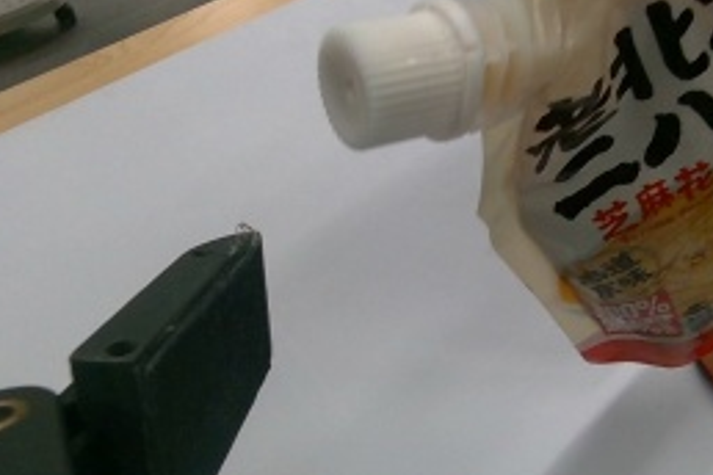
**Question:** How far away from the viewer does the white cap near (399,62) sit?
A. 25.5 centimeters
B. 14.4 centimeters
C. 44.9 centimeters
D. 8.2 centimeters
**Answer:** D

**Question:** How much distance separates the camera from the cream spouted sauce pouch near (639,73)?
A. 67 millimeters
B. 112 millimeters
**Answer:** B

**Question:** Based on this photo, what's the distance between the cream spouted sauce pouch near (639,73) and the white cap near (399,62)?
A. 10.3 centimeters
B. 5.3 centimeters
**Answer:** B

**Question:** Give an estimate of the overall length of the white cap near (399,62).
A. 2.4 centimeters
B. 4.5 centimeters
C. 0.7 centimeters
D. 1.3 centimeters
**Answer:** A

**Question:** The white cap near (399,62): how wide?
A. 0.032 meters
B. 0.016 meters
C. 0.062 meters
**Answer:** B

